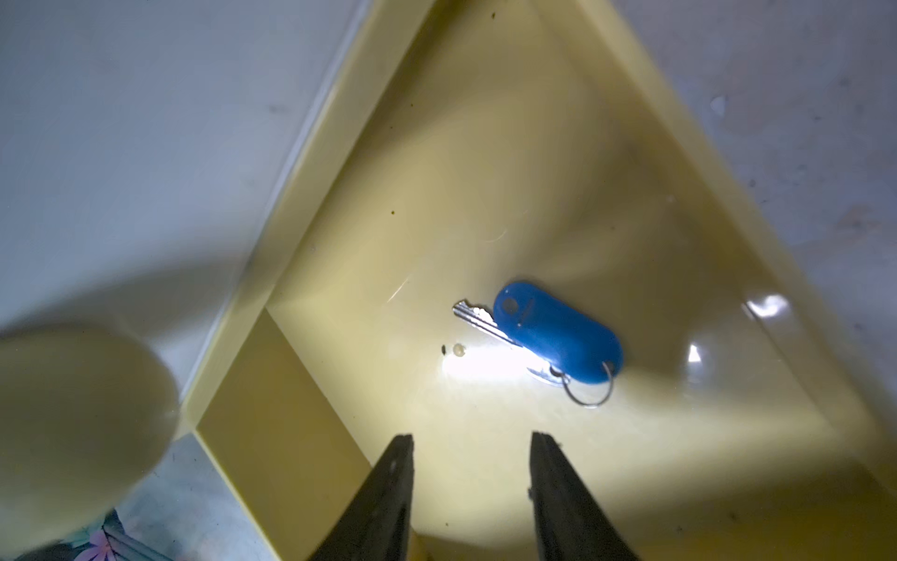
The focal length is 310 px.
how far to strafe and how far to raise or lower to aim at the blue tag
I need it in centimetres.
2.7 cm right, 2.3 cm up
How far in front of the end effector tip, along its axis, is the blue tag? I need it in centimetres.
~3.3 cm
